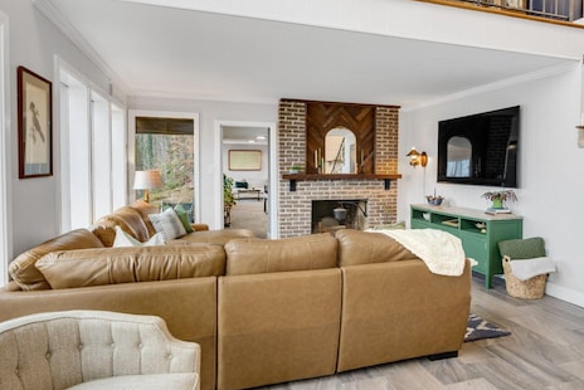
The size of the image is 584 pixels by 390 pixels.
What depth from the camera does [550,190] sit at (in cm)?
396

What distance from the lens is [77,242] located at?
8.55 feet

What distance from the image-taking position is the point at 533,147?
13.7 feet

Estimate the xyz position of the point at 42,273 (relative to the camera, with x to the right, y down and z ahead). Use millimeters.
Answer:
(-1219, 380, 2121)

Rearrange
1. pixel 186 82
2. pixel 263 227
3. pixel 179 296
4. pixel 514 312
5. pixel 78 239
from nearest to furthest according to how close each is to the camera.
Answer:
pixel 179 296 < pixel 78 239 < pixel 514 312 < pixel 186 82 < pixel 263 227

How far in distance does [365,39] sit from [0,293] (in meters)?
2.84

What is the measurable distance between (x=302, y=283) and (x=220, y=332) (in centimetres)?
50

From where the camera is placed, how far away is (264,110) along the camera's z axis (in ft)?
21.3

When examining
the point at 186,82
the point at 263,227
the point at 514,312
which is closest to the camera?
the point at 514,312

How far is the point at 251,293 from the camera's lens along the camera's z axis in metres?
2.22

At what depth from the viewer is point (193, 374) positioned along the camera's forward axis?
168cm

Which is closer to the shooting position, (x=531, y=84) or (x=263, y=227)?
(x=531, y=84)

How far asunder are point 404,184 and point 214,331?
541 centimetres

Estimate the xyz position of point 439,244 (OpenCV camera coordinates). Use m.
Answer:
(0.98, 0.33, 2.52)

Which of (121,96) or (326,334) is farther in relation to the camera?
(121,96)

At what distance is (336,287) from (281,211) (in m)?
4.20

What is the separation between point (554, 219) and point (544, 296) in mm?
813

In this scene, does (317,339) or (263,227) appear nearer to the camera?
(317,339)

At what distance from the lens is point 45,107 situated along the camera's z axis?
275cm

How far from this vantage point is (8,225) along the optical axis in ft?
7.44

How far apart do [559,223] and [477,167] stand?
1251 mm

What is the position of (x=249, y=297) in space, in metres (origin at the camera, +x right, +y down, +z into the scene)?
(-0.22, 0.55, 2.22)

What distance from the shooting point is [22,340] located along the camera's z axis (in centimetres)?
156
